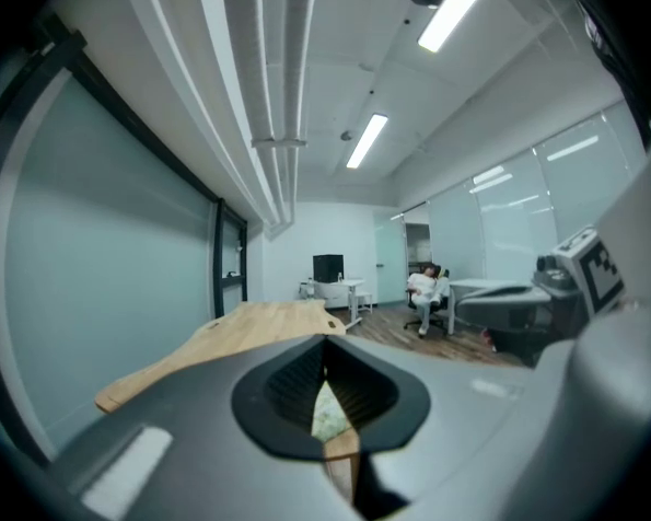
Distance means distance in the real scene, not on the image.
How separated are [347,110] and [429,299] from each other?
3199 mm

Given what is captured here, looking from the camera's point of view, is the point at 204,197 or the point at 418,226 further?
the point at 418,226

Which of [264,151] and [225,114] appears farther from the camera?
[264,151]

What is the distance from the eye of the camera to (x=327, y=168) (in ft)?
12.275

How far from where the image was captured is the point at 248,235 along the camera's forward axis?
249.3 centimetres

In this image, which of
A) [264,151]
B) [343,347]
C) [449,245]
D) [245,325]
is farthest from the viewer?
[449,245]

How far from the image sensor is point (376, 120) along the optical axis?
1.701 m

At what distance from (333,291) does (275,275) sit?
133.9 cm

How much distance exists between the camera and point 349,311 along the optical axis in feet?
11.863

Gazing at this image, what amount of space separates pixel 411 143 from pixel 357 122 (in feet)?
4.714

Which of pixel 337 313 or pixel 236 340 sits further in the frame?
pixel 337 313

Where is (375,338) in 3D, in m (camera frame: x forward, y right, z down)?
(2.291, 0.752, 1.173)

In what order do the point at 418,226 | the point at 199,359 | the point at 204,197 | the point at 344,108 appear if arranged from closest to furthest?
the point at 199,359, the point at 204,197, the point at 344,108, the point at 418,226

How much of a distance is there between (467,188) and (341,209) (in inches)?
107.47

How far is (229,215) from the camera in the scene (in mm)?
1769

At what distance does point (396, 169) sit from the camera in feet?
13.851

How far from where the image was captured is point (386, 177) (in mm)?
4365

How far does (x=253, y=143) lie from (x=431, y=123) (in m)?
3.276

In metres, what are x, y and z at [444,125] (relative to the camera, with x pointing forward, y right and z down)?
(2.237, 2.376, -2.631)

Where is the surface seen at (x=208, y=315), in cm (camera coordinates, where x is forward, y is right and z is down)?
(139.9, -116.6, 56.5)

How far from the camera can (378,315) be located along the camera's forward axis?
338.4 centimetres

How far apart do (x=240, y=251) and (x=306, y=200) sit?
212.2 cm

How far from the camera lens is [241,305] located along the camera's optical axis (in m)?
1.304
